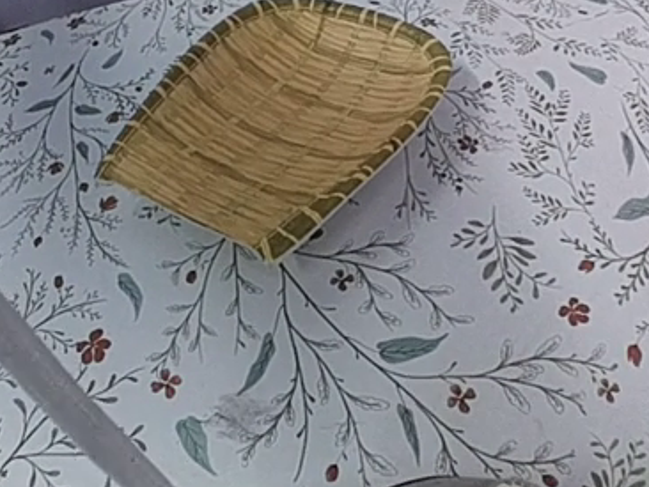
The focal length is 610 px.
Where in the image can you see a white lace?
(15,339)

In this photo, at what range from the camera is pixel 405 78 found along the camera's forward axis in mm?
381

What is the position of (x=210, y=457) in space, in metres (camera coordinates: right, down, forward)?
(-0.050, 0.097, 0.258)

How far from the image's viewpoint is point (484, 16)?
1.507 ft

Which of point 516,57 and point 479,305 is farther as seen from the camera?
point 516,57

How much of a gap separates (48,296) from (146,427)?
10.1 centimetres

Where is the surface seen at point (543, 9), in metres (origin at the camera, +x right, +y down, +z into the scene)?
(0.190, -0.194, 0.465)

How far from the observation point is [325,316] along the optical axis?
11.86 inches

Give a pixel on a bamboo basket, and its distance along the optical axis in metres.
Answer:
[289,119], 0.379 metres

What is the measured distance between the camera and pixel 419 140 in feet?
1.224

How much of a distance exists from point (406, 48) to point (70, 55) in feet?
0.895

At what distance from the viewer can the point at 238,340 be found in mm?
295

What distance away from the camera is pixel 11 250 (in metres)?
0.331

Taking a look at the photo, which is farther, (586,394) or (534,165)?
(534,165)

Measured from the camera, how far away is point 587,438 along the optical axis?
257 mm

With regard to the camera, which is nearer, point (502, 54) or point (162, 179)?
point (162, 179)

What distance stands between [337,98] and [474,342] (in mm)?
186

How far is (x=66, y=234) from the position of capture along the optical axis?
33.7 centimetres
